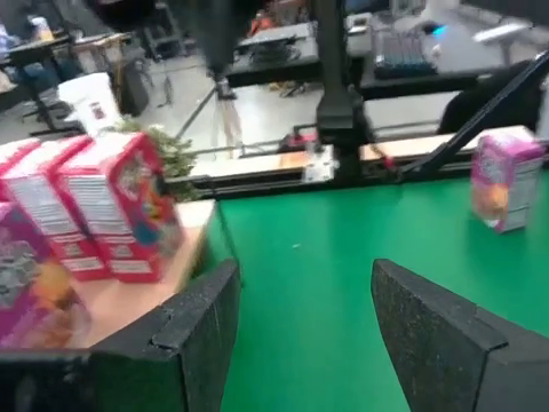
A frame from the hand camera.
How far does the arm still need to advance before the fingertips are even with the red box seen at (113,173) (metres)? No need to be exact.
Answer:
0.17 metres
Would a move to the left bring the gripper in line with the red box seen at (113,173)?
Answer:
yes
